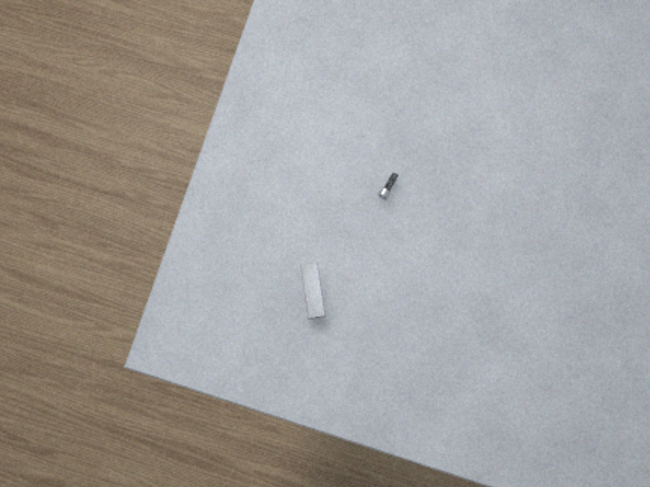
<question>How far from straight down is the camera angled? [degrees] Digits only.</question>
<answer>11</answer>
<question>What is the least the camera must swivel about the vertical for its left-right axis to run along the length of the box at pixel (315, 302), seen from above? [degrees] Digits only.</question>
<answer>82</answer>
